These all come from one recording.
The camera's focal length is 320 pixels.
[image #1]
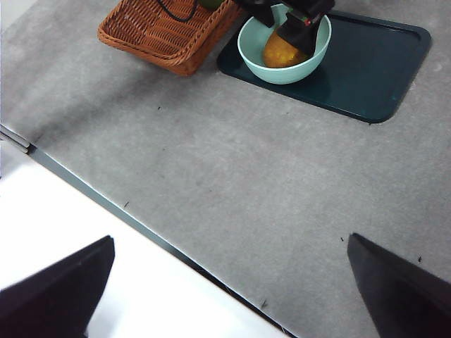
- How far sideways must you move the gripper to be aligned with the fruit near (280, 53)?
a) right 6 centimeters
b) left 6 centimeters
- a) right 6 centimeters
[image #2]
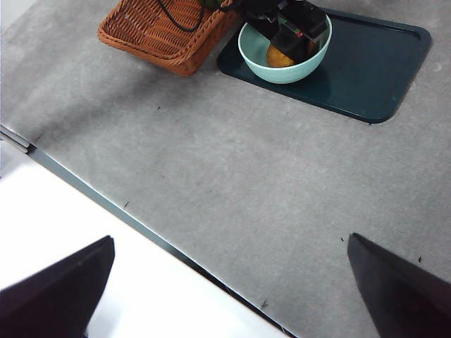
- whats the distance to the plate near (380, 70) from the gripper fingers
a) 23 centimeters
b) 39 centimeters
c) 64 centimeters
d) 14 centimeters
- b) 39 centimeters
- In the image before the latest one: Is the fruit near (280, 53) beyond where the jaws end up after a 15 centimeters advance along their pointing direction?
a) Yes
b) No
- a) Yes
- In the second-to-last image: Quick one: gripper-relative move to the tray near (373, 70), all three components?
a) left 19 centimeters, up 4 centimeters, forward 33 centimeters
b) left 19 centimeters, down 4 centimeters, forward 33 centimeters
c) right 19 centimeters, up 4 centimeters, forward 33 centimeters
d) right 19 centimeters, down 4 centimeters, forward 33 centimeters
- c) right 19 centimeters, up 4 centimeters, forward 33 centimeters
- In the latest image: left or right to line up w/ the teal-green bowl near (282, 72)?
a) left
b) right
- b) right
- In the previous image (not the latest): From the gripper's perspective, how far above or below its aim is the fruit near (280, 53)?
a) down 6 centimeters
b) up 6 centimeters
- b) up 6 centimeters
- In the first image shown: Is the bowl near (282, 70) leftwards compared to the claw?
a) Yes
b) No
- b) No
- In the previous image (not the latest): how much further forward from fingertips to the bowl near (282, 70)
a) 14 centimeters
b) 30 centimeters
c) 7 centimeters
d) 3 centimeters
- b) 30 centimeters
